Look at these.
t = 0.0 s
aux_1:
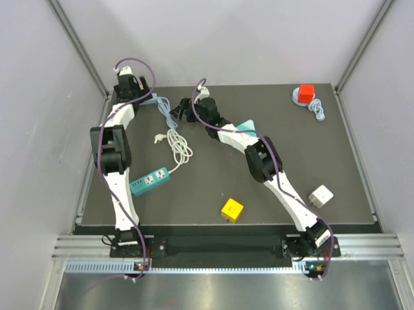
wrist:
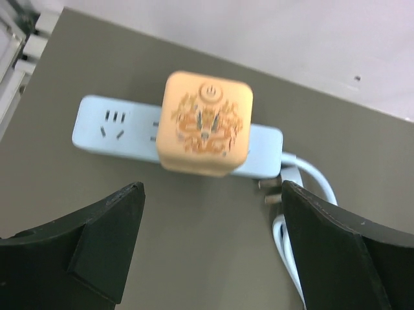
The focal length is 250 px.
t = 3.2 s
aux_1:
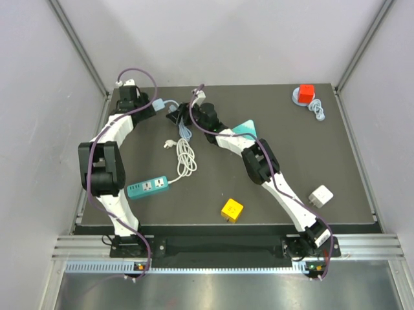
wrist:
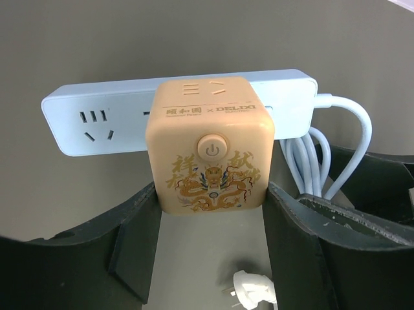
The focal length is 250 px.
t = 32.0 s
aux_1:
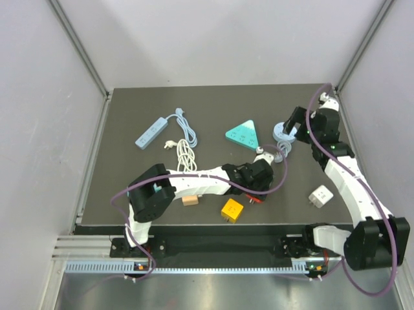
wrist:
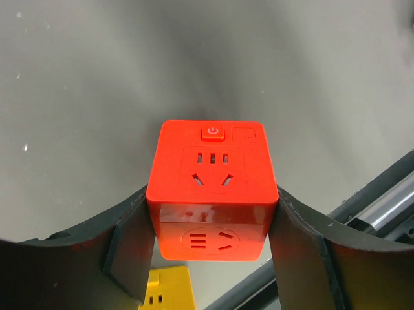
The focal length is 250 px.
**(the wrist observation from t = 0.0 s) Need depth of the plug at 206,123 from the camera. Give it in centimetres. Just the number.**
15.7

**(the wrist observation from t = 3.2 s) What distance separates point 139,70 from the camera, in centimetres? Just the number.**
24.7

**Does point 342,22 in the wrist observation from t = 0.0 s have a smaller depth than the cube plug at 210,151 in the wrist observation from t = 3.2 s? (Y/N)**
N

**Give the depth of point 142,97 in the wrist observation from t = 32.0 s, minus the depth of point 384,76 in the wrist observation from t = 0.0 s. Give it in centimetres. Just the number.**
-5.4

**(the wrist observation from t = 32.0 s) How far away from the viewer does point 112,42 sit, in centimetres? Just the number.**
15.9

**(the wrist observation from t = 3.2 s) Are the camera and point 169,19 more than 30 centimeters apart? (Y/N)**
N

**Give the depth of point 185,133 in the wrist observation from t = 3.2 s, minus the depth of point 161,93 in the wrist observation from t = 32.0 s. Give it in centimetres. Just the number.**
-6.3

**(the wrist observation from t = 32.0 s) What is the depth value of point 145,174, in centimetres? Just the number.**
18.4

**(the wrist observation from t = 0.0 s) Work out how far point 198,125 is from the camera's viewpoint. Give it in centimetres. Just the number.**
15.7

